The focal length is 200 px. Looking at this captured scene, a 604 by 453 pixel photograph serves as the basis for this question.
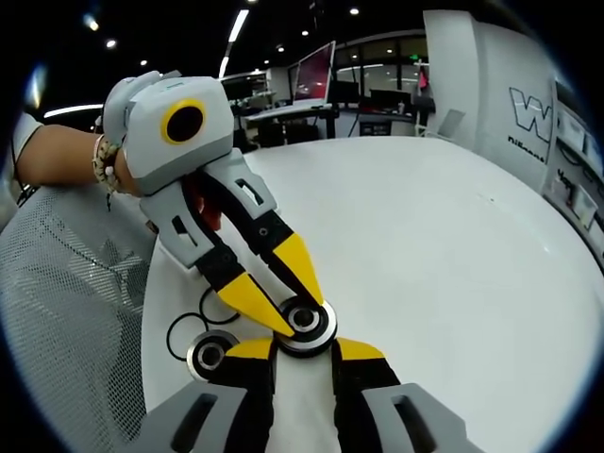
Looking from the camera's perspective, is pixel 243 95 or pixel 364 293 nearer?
pixel 364 293

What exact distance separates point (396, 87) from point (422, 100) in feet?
3.93

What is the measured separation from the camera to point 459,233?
20.4 cm

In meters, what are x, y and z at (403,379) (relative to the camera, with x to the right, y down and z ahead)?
(0.066, 0.092, 0.096)

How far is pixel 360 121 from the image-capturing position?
5.632 feet

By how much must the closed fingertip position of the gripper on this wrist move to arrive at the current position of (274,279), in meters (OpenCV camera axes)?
(-0.030, -0.027, 0.046)

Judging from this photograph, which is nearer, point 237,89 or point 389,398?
point 389,398

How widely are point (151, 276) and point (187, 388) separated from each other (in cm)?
18.7

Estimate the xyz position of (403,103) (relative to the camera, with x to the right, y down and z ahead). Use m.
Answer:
(1.191, -1.649, 1.762)

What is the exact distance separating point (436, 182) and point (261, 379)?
0.42m

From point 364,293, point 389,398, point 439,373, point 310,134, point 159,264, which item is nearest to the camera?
point 389,398

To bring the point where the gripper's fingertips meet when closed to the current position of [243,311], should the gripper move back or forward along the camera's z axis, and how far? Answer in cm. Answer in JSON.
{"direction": "back", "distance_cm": 2.4}

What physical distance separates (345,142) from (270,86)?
16.407 feet

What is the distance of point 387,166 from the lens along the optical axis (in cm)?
38.3

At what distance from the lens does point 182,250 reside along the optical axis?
0.334ft

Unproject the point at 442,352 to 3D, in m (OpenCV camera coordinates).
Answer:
(0.102, 0.083, 0.104)

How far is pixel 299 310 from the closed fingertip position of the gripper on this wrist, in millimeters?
17

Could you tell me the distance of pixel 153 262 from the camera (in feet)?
0.64

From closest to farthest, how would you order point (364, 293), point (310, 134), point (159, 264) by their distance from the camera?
1. point (364, 293)
2. point (159, 264)
3. point (310, 134)

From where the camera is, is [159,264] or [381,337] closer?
[381,337]

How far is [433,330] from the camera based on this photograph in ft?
0.39

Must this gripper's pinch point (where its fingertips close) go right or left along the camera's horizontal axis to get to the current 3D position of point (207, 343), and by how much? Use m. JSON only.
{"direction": "left", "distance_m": 0.068}

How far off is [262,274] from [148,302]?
0.13m

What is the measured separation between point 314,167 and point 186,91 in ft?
1.11

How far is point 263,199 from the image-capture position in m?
0.13

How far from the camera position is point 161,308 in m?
0.15

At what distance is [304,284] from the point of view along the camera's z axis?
0.406 ft
